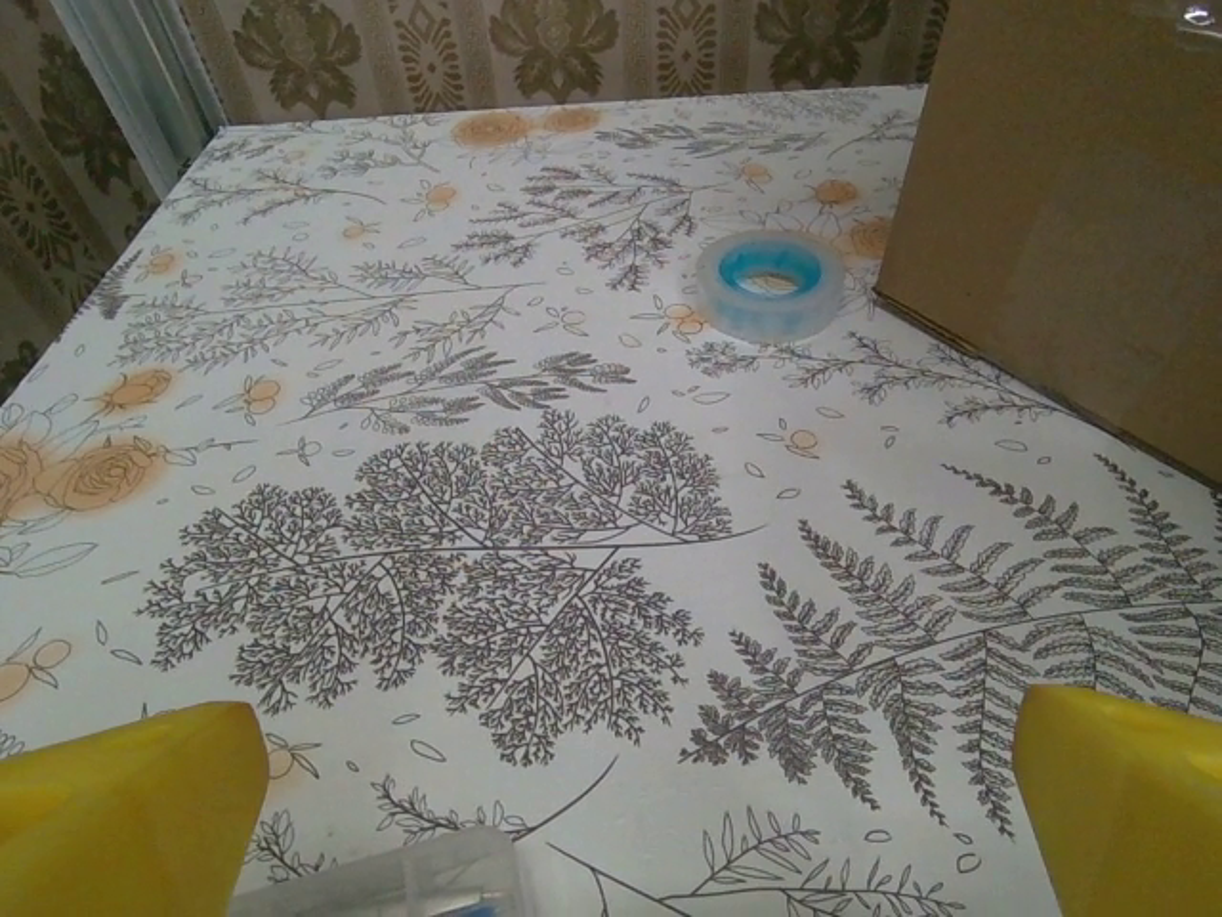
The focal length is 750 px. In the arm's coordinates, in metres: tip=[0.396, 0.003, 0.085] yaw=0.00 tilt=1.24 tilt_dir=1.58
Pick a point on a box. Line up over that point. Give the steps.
Box: at (1054, 247)
Where the gripper would land: (648, 890)
Gap right in the image: about 0.115 m
Gap up in the image: about 0.138 m
Image right, in the arm's axes = (cos(yaw), sin(yaw)) = (cos(0.00), sin(0.00)) = (1.000, 0.000)
Image up, in the arm's axes = (-sin(yaw), cos(yaw)) = (0.000, 1.000)
Move = gap right * image right + gap up * image up = 0.115 * (1.000, 0.000) + 0.138 * (0.000, 1.000) = (0.115, 0.138) m
New position = tip + move = (0.396, 0.003) + (0.115, 0.138) = (0.511, 0.141) m
Distance to move = sqrt(0.115^2 + 0.138^2) = 0.180 m
Lined up already (within 0.02 m)? 0.180 >= 0.02, so no
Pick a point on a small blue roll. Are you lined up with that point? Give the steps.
Small blue roll: at (774, 285)
Where the gripper would land: (648, 890)
Gap right in the image: about 0.051 m
Gap up in the image: about 0.187 m
Image right, in the arm's axes = (cos(yaw), sin(yaw)) = (cos(0.00), sin(0.00)) = (1.000, 0.000)
Image up, in the arm's axes = (-sin(yaw), cos(yaw)) = (0.000, 1.000)
Move = gap right * image right + gap up * image up = 0.051 * (1.000, 0.000) + 0.187 * (0.000, 1.000) = (0.051, 0.187) m
New position = tip + move = (0.396, 0.003) + (0.051, 0.187) = (0.447, 0.190) m
Distance to move = sqrt(0.051^2 + 0.187^2) = 0.194 m
Lined up (within 0.02 m)? 0.194 >= 0.02, so no
